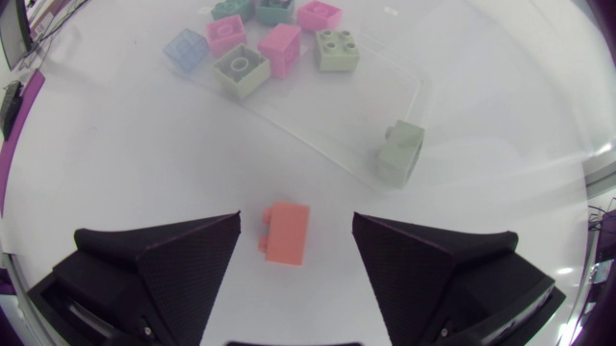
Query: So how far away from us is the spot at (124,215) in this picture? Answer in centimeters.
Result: 12.8 centimeters
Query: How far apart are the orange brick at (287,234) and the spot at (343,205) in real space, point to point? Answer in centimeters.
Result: 5.1 centimeters
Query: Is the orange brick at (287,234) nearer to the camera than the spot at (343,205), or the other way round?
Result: the orange brick at (287,234)
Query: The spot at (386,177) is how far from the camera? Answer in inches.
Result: 5.4 inches
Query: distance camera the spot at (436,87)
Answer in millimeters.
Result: 177 millimeters
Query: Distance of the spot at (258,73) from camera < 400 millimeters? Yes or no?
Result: yes
